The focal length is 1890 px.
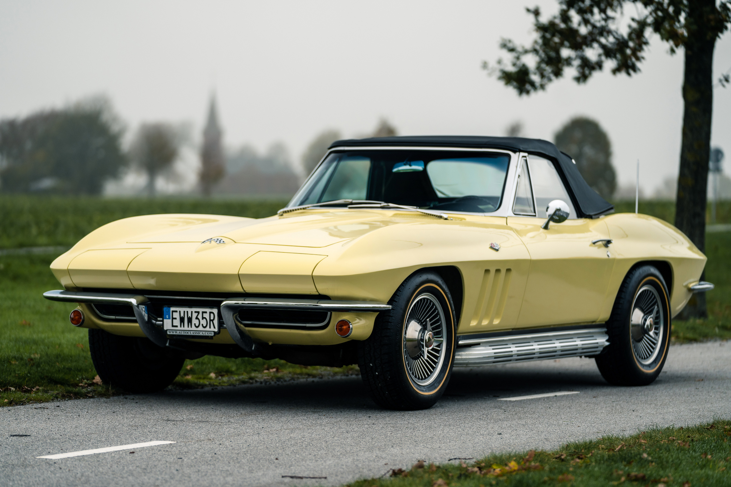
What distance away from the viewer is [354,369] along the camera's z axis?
57.4 ft

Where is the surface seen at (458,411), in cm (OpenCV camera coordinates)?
(61, 110, 1240)

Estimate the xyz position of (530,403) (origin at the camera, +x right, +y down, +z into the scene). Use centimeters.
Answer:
(117, 114, 1341)

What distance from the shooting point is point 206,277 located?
11.3 meters

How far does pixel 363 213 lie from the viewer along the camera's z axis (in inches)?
547

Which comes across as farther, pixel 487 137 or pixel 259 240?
pixel 487 137

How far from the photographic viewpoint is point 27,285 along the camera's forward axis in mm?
30953

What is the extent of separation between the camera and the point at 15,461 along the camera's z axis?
8.96 m

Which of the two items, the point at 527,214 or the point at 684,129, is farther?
the point at 684,129

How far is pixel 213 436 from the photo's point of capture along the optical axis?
10312 mm

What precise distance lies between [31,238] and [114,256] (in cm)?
3863

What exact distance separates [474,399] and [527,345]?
0.57 m

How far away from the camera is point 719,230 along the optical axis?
7500cm

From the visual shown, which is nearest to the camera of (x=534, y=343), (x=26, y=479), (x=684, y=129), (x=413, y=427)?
(x=26, y=479)

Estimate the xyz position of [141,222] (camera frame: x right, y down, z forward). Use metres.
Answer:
(-1.62, -0.15, 13.71)

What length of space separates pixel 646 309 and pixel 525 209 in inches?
93.2

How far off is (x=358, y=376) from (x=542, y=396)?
109 inches

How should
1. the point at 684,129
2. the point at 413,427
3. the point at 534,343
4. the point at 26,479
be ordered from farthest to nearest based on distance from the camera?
the point at 684,129
the point at 534,343
the point at 413,427
the point at 26,479

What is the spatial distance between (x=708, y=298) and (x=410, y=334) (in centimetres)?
2353

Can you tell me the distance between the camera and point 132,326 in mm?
12141

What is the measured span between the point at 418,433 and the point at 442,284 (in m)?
1.75

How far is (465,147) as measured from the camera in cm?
1479

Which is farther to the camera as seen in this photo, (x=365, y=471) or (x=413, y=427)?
(x=413, y=427)
